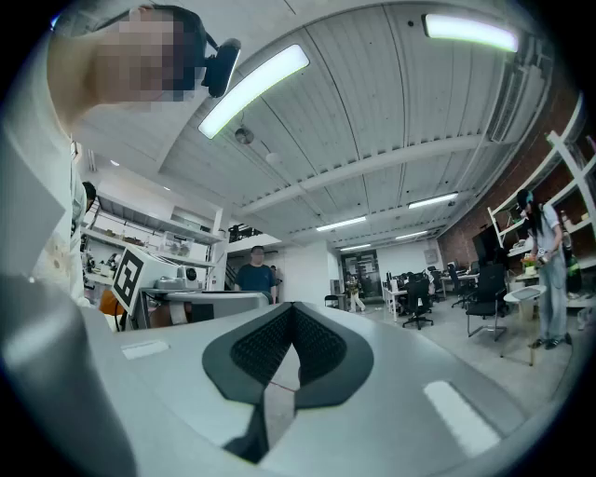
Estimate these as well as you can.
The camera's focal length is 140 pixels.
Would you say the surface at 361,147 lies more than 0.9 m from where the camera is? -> Yes.
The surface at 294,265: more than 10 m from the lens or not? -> No.
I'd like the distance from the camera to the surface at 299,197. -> 2.97 m.
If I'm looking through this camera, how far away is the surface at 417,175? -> 2.12 m.
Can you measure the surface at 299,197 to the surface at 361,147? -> 1.58 m.
